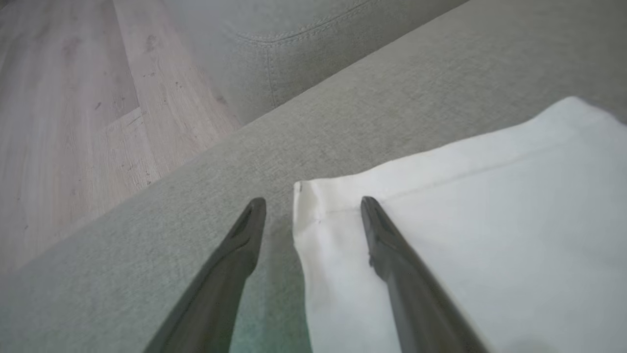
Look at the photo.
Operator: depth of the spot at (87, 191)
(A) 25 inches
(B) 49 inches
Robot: A
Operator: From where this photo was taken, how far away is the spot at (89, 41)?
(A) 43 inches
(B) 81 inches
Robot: A
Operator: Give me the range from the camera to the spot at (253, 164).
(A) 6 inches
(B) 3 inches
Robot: A
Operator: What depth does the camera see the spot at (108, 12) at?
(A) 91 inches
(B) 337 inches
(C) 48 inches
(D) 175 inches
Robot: C
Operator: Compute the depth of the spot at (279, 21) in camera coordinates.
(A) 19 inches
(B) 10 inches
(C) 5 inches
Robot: B
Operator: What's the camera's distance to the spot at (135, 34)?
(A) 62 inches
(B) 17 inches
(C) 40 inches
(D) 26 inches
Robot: C
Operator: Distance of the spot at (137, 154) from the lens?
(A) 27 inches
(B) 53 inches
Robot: A
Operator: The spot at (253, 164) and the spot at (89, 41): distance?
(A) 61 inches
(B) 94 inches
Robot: A
